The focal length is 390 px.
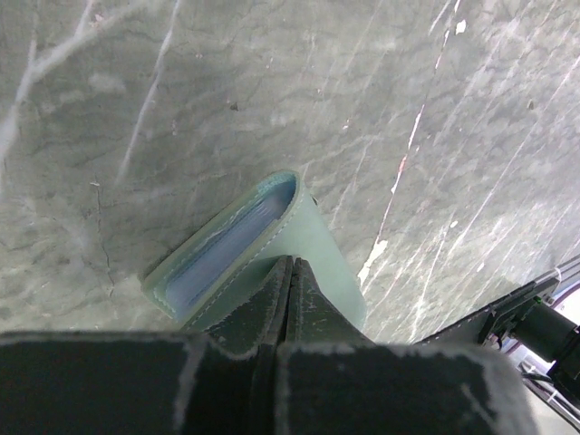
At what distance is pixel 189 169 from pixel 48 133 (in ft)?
0.141

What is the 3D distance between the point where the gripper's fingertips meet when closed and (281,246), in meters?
0.011

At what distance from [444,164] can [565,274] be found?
53.2 cm

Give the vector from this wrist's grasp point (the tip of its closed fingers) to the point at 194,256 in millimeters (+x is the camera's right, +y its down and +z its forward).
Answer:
(-38, -4, 0)

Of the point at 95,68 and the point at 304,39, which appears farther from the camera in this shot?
the point at 304,39

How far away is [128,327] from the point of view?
158 mm

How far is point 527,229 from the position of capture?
0.386 m

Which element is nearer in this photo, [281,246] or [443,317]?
[281,246]

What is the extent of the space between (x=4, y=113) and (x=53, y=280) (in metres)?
0.055

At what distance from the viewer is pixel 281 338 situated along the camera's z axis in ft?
0.258

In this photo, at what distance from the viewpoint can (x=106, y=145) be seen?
11.9 centimetres

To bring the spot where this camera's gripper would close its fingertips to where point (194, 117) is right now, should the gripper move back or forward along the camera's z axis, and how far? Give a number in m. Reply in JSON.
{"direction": "back", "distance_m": 0.019}

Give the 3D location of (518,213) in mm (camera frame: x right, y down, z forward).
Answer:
(211, -4, 349)

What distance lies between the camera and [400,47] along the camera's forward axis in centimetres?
16.5

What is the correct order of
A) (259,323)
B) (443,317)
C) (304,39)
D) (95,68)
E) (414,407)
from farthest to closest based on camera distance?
1. (443,317)
2. (304,39)
3. (95,68)
4. (259,323)
5. (414,407)

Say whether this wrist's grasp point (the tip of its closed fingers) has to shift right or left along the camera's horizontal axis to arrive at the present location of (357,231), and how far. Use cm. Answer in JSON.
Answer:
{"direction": "right", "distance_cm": 3.6}

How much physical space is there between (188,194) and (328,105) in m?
0.066

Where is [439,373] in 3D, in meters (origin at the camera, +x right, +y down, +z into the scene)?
(0.012, 0.013, 0.031)

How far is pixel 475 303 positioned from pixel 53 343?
43.9 centimetres

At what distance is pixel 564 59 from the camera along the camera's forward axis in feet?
0.835

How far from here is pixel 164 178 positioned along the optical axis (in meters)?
0.135

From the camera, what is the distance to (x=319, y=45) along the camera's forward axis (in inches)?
5.63

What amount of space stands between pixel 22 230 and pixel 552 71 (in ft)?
1.003

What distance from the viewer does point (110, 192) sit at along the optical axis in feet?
0.416

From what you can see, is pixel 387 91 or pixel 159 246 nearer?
pixel 159 246

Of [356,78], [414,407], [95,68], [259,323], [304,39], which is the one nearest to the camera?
[414,407]

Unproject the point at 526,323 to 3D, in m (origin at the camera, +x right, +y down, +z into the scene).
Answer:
(0.310, 0.140, 0.494)
